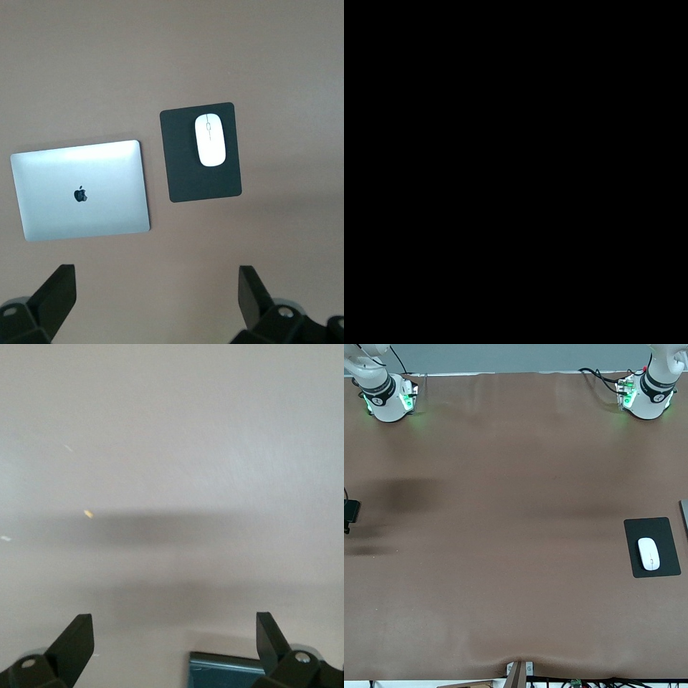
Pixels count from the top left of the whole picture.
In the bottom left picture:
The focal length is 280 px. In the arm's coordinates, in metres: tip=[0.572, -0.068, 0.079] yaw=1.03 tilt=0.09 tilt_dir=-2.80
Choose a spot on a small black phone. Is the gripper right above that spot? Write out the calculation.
Small black phone: at (230, 668)
Going straight down, the gripper lands at: (187, 578)
Gap right in the image: about 0.038 m
Gap up in the image: about -0.080 m
Image right, in the arm's axes = (cos(yaw), sin(yaw)) = (cos(1.03), sin(1.03)) = (0.515, 0.857)
Image up, in the arm's axes = (-sin(yaw), cos(yaw)) = (-0.857, 0.515)
Move = gap right * image right + gap up * image up = 0.038 * (0.515, 0.857) + (-0.080) * (-0.857, 0.515) = (0.088, -0.009) m
New position = tip + move = (0.572, -0.068) + (0.088, -0.009) = (0.660, -0.077) m
Length of the move = sqrt(0.088^2 + (-0.009)^2) = 0.088 m
Lined up (within 0.02 m)? 0.088 >= 0.02, so no
